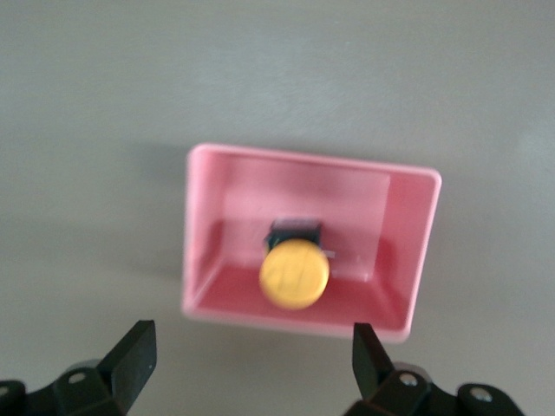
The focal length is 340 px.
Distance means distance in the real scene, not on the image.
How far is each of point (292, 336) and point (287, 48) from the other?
232 mm

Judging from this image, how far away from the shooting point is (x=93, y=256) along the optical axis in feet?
0.92

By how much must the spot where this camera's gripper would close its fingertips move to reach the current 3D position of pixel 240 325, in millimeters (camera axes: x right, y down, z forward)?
(-23, 41, 125)

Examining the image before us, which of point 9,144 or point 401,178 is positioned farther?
point 9,144

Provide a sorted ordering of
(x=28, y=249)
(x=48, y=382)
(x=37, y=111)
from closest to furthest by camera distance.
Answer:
(x=37, y=111), (x=28, y=249), (x=48, y=382)

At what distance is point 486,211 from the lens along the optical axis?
0.26 m

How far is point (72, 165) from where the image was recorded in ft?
0.87

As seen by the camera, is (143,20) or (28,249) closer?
(143,20)

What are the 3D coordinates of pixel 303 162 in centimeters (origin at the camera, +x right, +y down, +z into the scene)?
(1.8, -3.6, 25.7)

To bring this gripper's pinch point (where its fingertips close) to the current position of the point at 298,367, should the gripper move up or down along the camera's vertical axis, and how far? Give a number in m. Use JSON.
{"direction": "down", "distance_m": 0.080}

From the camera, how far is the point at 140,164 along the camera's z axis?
26.3cm

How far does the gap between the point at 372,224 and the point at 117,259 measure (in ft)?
0.70

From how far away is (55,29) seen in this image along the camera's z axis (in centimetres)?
24.4

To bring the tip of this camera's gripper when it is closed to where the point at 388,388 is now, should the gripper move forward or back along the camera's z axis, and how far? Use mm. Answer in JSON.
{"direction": "back", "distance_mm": 63}

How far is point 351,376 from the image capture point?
29.7cm

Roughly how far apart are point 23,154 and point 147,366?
22.1 centimetres

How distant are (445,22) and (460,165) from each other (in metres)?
0.10

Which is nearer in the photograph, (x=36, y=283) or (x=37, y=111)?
(x=37, y=111)

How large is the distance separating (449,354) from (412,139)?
19.0 cm

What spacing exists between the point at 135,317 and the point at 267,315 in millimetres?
136

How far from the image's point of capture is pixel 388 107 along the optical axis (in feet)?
0.81

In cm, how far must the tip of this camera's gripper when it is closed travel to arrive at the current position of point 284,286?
4.1

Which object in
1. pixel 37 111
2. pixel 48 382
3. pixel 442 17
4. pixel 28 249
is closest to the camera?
pixel 442 17

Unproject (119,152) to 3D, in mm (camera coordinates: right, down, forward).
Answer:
(-125, -45, 261)

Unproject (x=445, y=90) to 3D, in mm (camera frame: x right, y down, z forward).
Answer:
(122, -87, 245)

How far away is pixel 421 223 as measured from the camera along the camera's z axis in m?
0.21

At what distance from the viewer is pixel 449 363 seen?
0.29m
